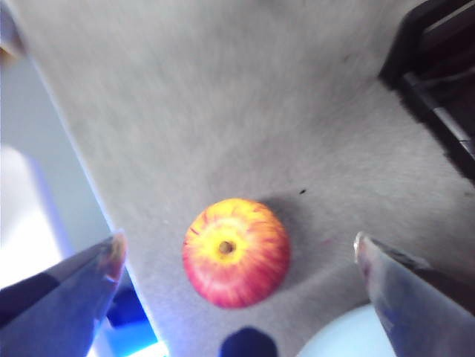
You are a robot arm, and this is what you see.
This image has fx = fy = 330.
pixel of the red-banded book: not in frame
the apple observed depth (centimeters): 20.0
